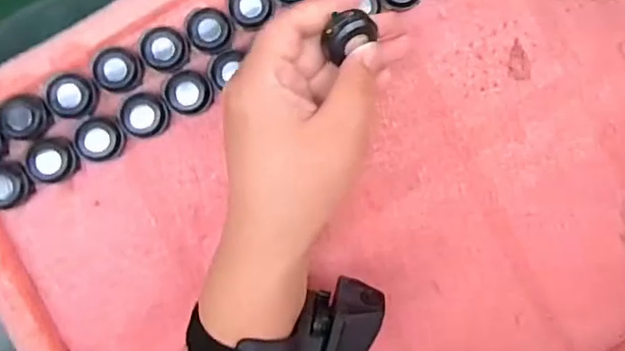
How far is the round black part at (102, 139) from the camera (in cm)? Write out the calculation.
Edges: (74, 140), (125, 140)
True size ≈ 3.2 cm
Apparent size = 125 - 74 = 51 px
Focal length ≈ 570 px
Depth = focal length · true size / apparent size = 570 · 3.2 / 51 = 35.8 cm
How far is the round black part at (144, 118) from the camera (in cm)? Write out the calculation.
Edges: (119, 116), (169, 116)
True size ≈ 3.1 cm
Apparent size = 169 - 119 = 50 px
Depth = focal length · true size / apparent size = 570 · 3.1 / 50 = 35.3 cm
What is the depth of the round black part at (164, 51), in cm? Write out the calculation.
Edges: (140, 49), (188, 49)
True size ≈ 3.1 cm
Apparent size = 188 - 140 = 48 px
Depth = focal length · true size / apparent size = 570 · 3.1 / 48 = 36.8 cm
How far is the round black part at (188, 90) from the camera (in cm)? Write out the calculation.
Edges: (164, 93), (213, 93)
True size ≈ 3.1 cm
Apparent size = 213 - 164 = 49 px
Depth = focal length · true size / apparent size = 570 · 3.1 / 49 = 36.1 cm
